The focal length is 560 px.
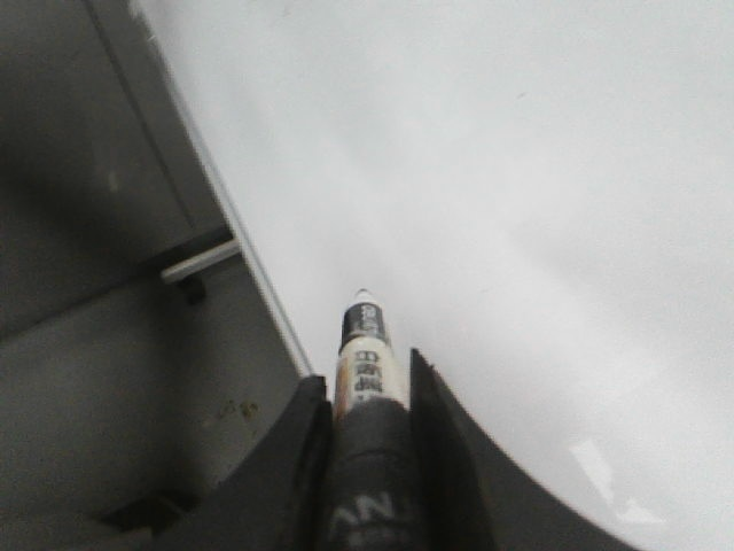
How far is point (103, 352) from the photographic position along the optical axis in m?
1.181

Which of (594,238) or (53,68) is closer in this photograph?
(594,238)

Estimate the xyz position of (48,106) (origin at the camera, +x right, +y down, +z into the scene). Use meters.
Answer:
(-0.444, -0.220, 0.804)

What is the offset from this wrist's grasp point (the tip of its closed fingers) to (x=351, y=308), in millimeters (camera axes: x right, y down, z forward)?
(-7, -18, 51)

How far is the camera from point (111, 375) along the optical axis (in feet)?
3.795

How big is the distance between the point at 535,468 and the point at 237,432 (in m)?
0.892

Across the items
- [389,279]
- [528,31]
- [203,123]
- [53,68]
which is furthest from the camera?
[53,68]

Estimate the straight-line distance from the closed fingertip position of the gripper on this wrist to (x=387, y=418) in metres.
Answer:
0.025

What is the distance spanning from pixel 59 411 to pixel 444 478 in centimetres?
124.0

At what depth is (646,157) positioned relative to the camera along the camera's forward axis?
0.827 ft

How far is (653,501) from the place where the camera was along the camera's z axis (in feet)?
0.838

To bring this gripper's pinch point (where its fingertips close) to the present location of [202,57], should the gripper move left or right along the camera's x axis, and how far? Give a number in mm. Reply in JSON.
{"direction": "left", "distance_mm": 165}

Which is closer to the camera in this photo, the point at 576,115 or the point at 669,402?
the point at 669,402

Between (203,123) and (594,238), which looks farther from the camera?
(203,123)

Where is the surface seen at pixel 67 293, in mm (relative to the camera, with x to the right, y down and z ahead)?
(-593, 62, 1139)

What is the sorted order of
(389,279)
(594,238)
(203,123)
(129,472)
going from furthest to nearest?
(129,472) > (203,123) > (389,279) > (594,238)

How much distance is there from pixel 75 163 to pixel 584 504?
87.5cm

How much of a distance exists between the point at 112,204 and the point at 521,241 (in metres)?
0.878

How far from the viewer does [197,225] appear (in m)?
1.158

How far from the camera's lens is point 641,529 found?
10.24 inches

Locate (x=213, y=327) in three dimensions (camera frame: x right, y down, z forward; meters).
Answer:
(-0.320, 0.140, 1.211)

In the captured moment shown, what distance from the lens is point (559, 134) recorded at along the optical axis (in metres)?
0.285

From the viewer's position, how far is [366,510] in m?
0.068

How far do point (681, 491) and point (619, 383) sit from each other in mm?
50

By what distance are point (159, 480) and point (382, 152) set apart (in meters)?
0.905

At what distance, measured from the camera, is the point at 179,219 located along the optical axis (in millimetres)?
1117

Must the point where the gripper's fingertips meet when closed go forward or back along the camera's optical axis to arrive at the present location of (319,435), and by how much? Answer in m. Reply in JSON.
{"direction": "back", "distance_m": 0.029}
